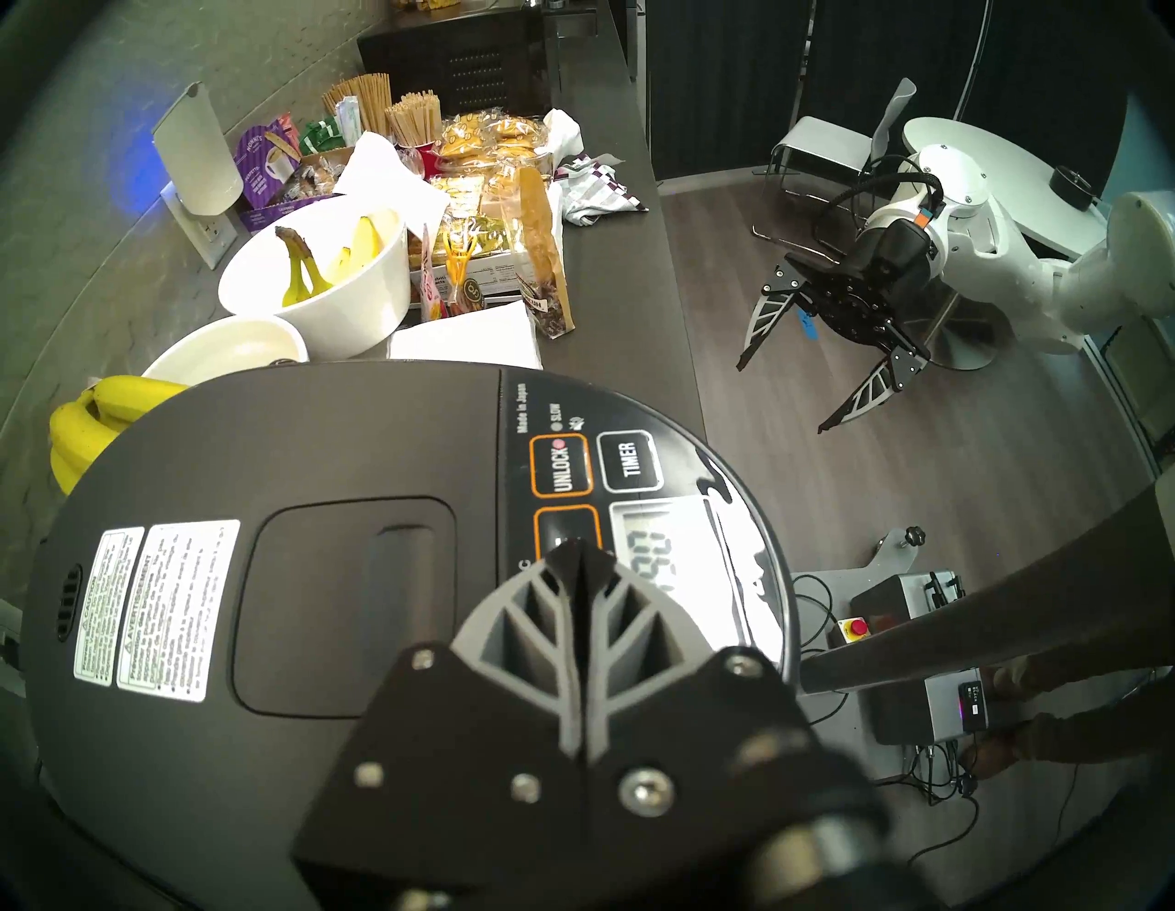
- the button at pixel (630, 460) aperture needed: 1.8 centimetres
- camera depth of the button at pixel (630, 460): 13.7 centimetres
